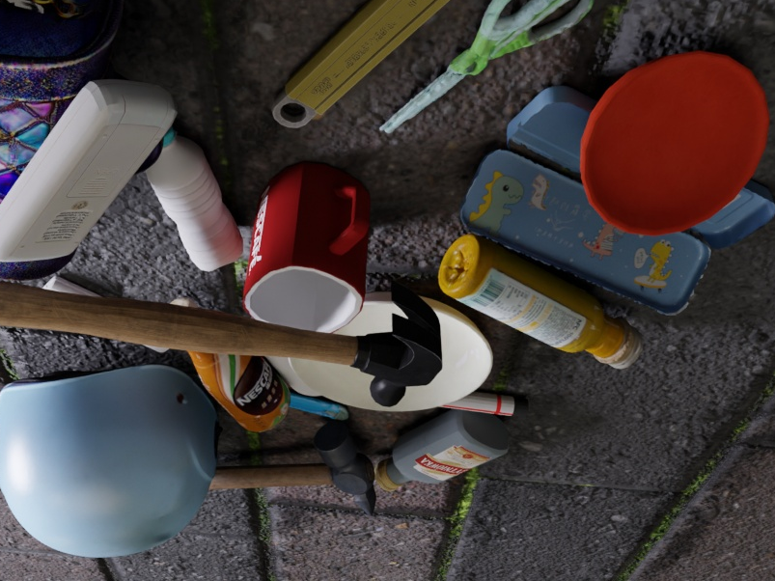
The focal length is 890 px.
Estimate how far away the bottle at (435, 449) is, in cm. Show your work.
Opposite edges: (376, 480), (504, 423)
True span across the line of sight ≈ 14.8 cm
Apparent span = √((504 − 376)² + (480 − 423)²) = 140 px
Distance = focal length × true span / apparent span = 890 × 14.8 / 140 = 94.1 cm
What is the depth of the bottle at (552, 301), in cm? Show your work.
Opposite edges: (444, 255), (639, 354)
True span across the line of sight ≈ 17.8 cm
Apparent span = √((639 − 444)² + (354 − 255)²) = 219 px
Distance = focal length × true span / apparent span = 890 × 17.8 / 219 = 72.3 cm
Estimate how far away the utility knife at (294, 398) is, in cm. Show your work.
Opposite edges: (205, 387), (348, 410)
True span across the line of sight ≈ 14.8 cm
Apparent span = √((348 − 205)² + (410 − 387)²) = 145 px
Distance = focal length × true span / apparent span = 890 × 14.8 / 145 = 90.8 cm
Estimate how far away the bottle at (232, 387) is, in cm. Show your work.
Opposite edges: (189, 351), (268, 430)
True span across the line of sight ≈ 10.4 cm
Apparent span = √((268 − 189)² + (430 − 351)²) = 112 px
Distance = focal length × true span / apparent span = 890 × 10.4 / 112 = 82.6 cm
